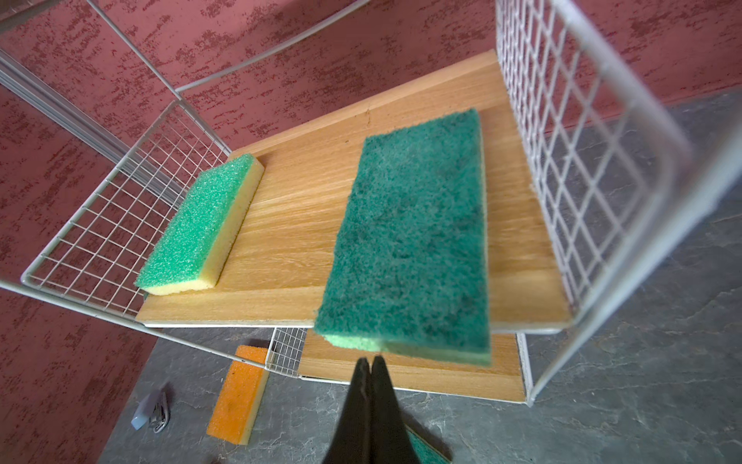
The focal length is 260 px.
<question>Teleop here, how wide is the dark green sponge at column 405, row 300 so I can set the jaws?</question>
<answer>roughly 6.7 cm</answer>
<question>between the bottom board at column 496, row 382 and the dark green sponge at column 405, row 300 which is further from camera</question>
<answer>the bottom board</answer>
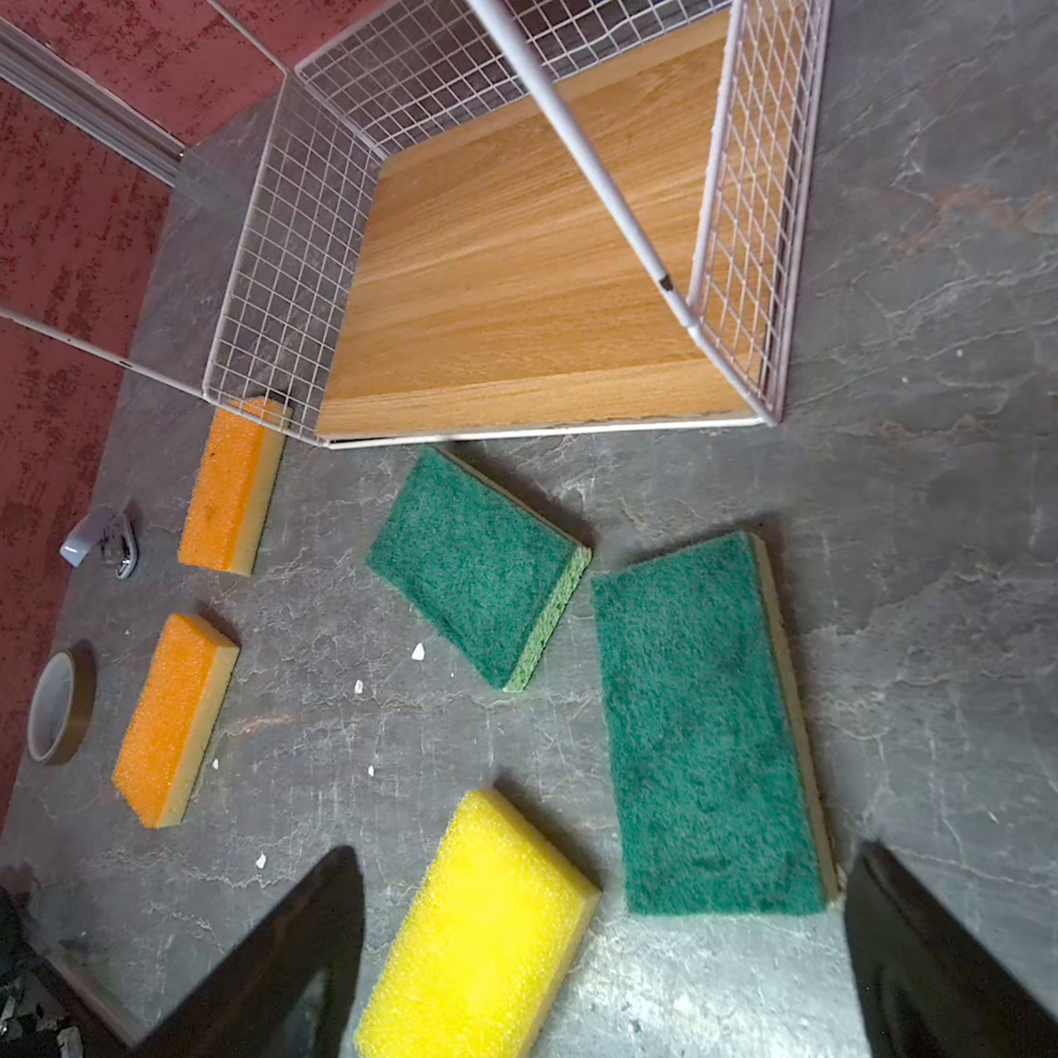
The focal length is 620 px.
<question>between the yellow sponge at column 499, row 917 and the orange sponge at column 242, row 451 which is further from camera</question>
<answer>the orange sponge</answer>
